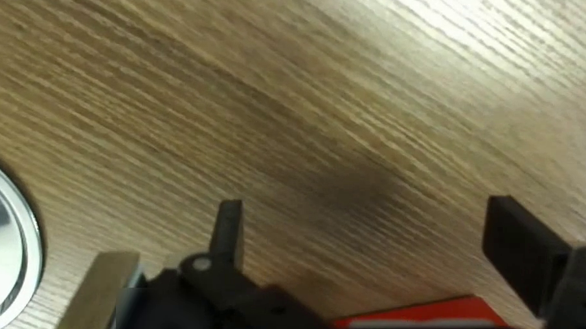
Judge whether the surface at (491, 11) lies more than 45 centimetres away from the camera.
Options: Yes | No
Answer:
No
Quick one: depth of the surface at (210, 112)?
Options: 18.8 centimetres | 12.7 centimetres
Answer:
18.8 centimetres
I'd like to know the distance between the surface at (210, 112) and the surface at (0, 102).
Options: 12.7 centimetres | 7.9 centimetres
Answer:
7.9 centimetres
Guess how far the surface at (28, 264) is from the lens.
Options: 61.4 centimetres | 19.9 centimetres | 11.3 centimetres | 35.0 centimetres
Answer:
19.9 centimetres
